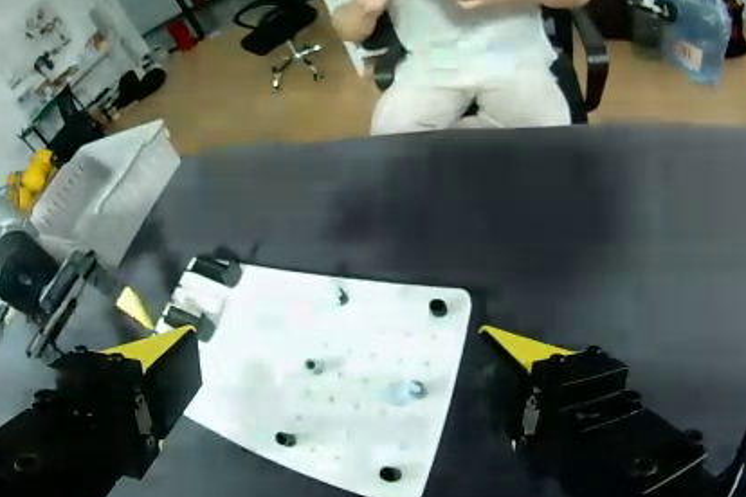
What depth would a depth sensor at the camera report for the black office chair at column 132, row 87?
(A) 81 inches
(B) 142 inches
(B)
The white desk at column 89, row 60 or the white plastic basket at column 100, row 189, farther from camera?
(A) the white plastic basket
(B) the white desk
(B)
